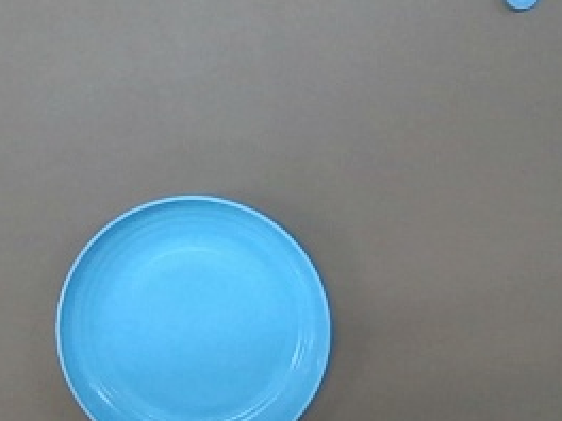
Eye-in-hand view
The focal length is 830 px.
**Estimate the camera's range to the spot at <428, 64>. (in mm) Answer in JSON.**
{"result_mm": 606}

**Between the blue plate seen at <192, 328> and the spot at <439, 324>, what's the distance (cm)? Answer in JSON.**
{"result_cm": 18.3}

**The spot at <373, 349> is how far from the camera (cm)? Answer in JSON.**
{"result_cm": 62.0}

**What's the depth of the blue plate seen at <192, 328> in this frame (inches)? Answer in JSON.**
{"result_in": 23.9}

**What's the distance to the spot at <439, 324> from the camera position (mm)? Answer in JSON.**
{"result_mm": 621}

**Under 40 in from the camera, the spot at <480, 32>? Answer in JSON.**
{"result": true}

